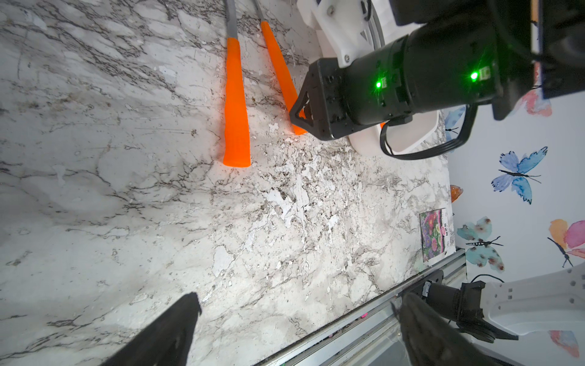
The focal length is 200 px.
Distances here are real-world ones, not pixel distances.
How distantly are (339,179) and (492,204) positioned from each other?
60.7 centimetres

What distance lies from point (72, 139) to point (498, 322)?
1.883ft

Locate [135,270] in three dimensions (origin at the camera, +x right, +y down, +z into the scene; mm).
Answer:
(-144, 71, 184)

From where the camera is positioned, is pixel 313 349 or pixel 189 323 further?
pixel 313 349

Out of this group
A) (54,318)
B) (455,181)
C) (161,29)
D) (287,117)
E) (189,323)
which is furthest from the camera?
(455,181)

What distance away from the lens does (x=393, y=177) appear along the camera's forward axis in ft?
1.477

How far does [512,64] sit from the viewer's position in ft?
0.367

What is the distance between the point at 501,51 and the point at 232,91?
221mm

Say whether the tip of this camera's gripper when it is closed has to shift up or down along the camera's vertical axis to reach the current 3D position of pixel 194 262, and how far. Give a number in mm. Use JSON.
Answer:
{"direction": "down", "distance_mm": 23}

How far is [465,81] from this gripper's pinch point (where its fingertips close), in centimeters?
15.0

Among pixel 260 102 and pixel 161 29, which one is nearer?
pixel 161 29

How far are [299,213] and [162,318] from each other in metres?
0.224

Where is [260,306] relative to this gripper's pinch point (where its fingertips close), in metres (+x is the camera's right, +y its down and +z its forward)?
(-0.043, 0.087, 0.156)

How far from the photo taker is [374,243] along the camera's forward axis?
39.3cm

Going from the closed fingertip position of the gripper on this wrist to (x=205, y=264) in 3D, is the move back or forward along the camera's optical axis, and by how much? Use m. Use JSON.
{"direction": "forward", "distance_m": 0.123}

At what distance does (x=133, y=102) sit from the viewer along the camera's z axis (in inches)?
7.50

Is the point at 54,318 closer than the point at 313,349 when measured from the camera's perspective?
Yes

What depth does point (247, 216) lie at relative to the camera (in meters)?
0.248

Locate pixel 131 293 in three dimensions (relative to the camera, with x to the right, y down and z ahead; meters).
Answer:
(-0.145, 0.088, 0.181)

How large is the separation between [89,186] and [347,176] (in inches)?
12.85

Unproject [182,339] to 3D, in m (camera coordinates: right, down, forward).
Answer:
(-0.047, 0.060, 0.086)

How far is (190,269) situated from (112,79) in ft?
0.593

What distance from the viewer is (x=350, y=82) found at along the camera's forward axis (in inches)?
7.29

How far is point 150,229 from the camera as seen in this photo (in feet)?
0.630

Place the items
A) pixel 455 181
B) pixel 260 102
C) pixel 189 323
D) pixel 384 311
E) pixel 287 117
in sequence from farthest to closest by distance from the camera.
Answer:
pixel 455 181, pixel 384 311, pixel 287 117, pixel 260 102, pixel 189 323

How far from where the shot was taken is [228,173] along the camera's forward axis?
23.9cm

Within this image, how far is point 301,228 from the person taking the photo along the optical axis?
0.966ft
